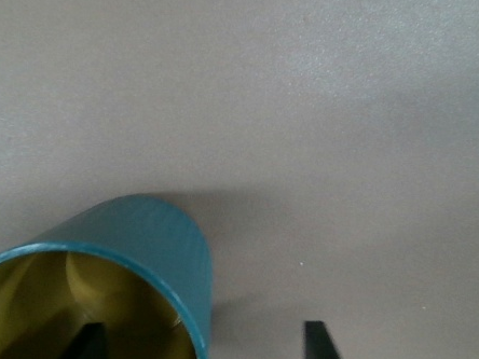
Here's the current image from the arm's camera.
(1) Is the cup at (159, 242) leftwards compared to the claw? True or false?
Solution: true
(2) on the wrist cam picture how far up or down is the cup at (159, 242) from where the fingers aim
Give it in cm.
Solution: up by 4.3 centimeters
(3) The cup at (159, 242) — depth, in cm?
Solution: 13.9 centimeters
